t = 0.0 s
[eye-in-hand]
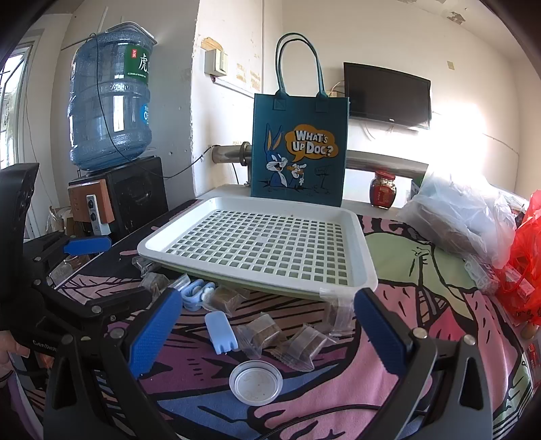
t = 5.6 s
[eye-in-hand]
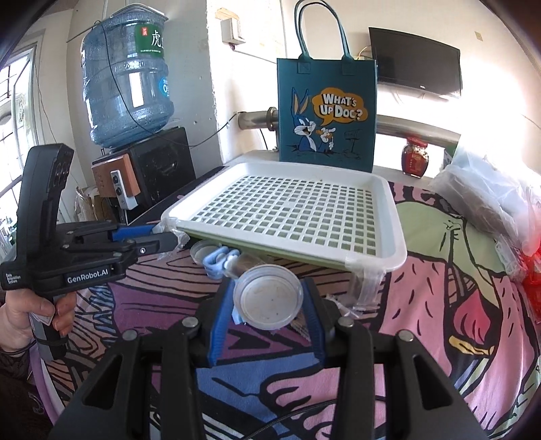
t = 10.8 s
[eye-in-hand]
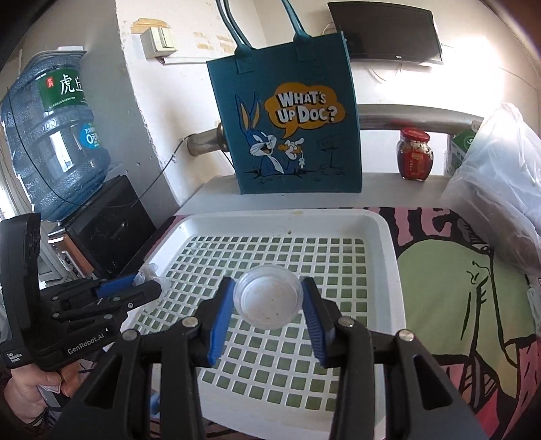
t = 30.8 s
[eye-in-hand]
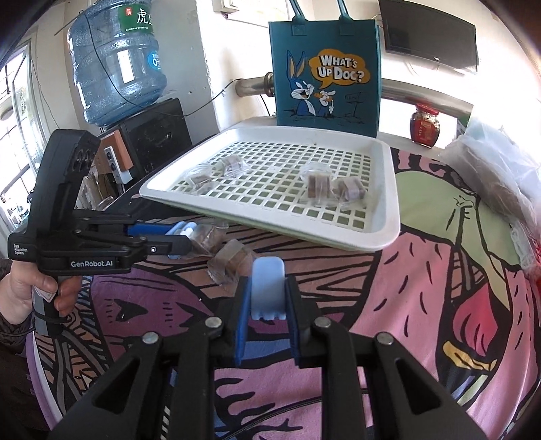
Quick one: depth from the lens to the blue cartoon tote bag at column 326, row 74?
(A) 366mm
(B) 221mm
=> A
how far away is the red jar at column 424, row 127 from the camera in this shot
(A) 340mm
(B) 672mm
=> A
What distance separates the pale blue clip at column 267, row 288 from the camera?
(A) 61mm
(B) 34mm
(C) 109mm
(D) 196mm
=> C
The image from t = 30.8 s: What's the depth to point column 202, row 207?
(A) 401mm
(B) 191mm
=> B
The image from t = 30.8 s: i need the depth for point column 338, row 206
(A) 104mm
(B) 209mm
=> B
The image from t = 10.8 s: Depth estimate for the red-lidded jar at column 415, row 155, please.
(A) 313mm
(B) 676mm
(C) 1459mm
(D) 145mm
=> A
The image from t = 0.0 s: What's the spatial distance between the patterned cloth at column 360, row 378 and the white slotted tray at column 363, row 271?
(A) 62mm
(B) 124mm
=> B
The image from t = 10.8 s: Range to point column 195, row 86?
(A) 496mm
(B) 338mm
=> A
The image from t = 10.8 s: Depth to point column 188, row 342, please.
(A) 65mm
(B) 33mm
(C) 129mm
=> A
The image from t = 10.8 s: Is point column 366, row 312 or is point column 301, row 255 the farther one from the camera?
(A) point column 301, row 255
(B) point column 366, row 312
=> A
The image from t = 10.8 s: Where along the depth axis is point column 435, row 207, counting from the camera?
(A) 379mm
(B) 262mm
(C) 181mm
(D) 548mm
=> B
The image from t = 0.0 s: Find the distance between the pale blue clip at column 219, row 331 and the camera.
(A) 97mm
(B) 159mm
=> B
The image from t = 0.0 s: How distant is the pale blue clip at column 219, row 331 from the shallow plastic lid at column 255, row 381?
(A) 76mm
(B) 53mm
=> B
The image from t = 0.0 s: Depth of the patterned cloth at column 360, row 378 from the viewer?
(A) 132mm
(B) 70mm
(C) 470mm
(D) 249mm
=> A
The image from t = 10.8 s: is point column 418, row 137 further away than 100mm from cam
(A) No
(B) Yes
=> B
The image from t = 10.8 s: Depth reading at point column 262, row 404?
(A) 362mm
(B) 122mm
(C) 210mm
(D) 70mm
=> B
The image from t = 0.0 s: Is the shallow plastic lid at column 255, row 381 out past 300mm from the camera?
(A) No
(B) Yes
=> A
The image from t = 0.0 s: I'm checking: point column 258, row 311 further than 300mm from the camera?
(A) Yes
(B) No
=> B
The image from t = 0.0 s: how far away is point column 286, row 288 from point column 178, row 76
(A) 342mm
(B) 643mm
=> B
